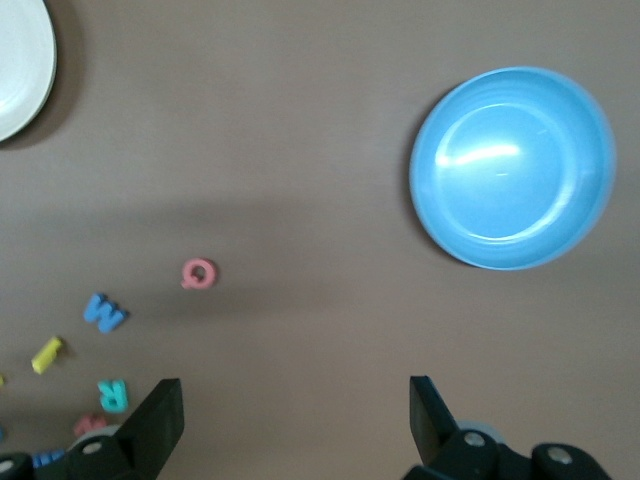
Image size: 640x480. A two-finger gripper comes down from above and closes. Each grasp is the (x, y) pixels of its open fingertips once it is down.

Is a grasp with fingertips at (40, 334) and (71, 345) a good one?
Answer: No

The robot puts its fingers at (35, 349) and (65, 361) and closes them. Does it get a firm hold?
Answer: Yes

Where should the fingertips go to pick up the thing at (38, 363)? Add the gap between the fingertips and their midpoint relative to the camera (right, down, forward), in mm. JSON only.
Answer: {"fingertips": [[36, 348], [65, 361]], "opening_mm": 34, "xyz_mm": [-300, 125, 424]}

